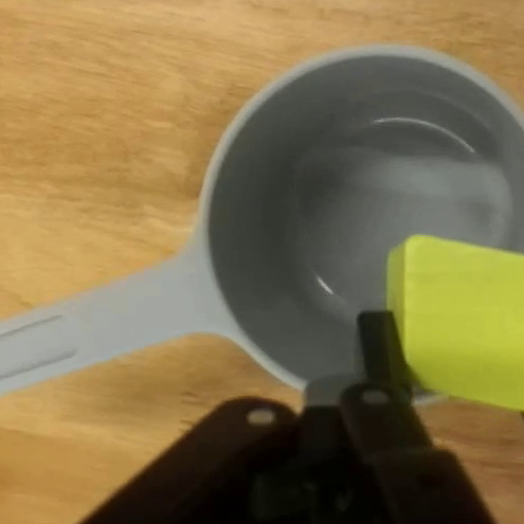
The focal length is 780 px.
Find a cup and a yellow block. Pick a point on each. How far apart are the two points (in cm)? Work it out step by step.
Cup: pixel (381, 150), depth ≈ 23.6 cm
Yellow block: pixel (470, 293), depth ≈ 15.7 cm
Difference in the image plane ≈ 4.3 cm
Depth difference = 23.6 − 15.7 = 7.9 cm
Total distance = √(difference in the image plane² + depth difference²) = √(4.3² + 7.9²) = 9.0 cm
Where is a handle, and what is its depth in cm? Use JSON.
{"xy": [160, 304], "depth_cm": 19.4}
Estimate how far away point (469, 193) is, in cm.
23.2
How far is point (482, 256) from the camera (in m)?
0.159
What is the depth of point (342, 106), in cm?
21.7
